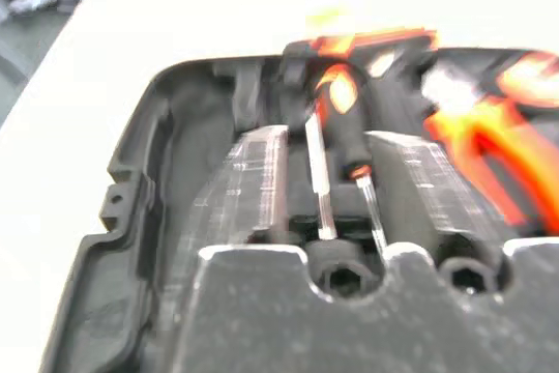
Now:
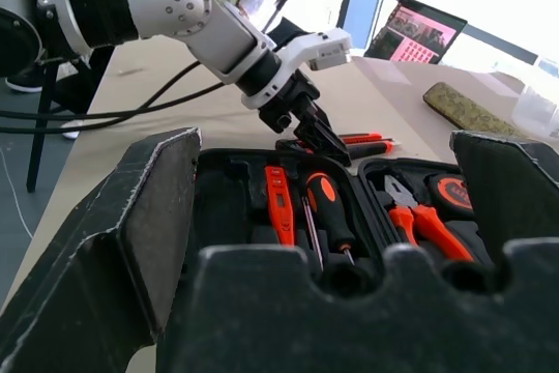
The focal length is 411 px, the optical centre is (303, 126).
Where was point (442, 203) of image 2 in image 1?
[510, 101]
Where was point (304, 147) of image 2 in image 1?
[317, 49]
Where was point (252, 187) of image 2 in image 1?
[238, 102]
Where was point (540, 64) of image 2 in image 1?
out of view
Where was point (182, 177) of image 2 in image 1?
on the gripper
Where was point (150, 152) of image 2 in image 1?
on the gripper
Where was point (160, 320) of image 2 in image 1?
on the gripper
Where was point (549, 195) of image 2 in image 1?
on the gripper
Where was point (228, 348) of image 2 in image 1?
on the gripper
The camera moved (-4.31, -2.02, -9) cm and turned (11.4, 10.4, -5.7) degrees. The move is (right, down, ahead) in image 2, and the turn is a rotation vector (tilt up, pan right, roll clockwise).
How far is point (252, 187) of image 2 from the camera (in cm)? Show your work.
In image 1: (238, 102)
Lens distortion: small
Without the rotation = (238, 102) rotated by (-11.4, -10.4, 5.7) degrees = (156, 174)
Disparity in x = 156 − 252 = -96 px
Pixels from centre = 156 − 303 = -147 px
Depth = (focal length × move right − pixels from centre × move ahead) / disparity = (411 × (-4.31) − (-147) × (-9)) / (-96) = (-1771.41 − 1323) / (-96) = -3094.41 / (-96) = 32.2 cm
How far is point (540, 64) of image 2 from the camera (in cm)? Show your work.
In image 1: out of view, so can't triangulate
Estimated depth ≈ 60.9 cm
